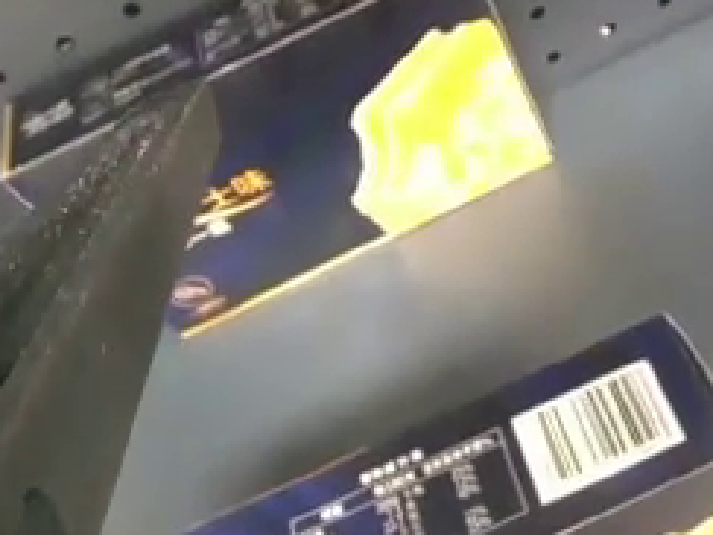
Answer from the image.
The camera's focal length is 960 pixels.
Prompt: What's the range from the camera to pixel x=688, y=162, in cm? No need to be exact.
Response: The z-distance from the camera to pixel x=688, y=162 is 34 cm.

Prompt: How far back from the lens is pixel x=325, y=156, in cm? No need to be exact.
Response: The estimated depth of pixel x=325, y=156 from the camera is 34 cm.

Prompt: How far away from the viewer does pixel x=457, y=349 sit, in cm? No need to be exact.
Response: Pixel x=457, y=349 appears at a camera distance of 34 cm.

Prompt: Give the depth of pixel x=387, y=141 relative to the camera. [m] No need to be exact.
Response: The depth of pixel x=387, y=141 is 0.34 m.

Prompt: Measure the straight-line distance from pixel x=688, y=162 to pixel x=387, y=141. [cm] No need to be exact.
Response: The real-world distance between pixel x=688, y=162 and pixel x=387, y=141 is approximately 11 cm.

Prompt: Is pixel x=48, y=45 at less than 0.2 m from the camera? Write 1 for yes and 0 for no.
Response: 0

